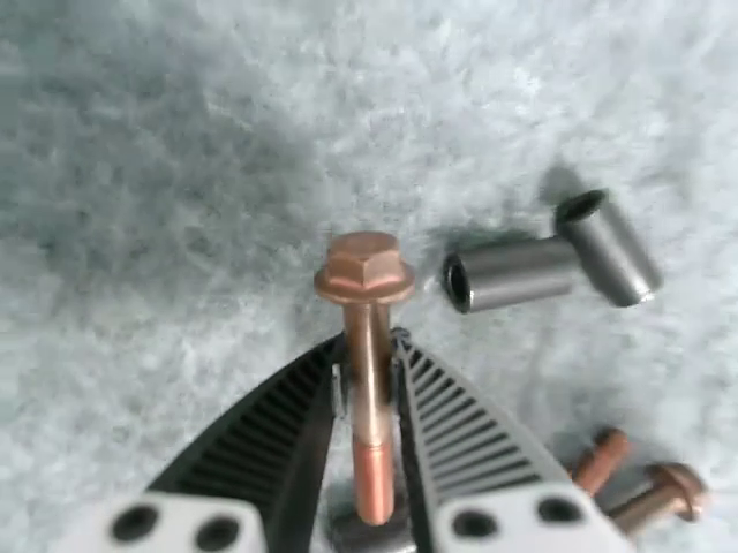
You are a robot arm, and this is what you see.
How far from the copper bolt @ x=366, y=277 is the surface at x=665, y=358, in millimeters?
It comes to 124 mm.
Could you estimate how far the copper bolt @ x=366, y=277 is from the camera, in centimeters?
It's 11.1 cm away.
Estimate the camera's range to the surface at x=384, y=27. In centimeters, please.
13.6 cm or so.
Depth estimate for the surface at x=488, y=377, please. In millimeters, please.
That's 160 mm.
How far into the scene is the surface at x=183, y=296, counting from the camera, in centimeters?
Somewhere near 13.3 cm.
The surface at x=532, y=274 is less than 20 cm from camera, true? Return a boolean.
true
